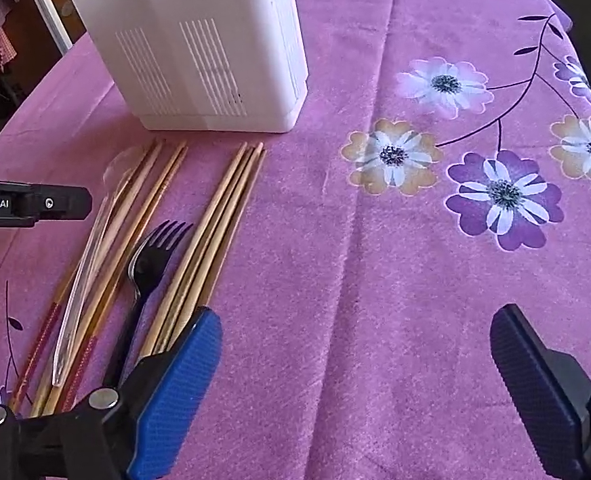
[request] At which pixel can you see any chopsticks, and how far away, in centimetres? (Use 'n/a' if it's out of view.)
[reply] (212, 235), 24.6 centimeters
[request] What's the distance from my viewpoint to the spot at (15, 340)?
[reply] Approximately 23.7 centimeters.
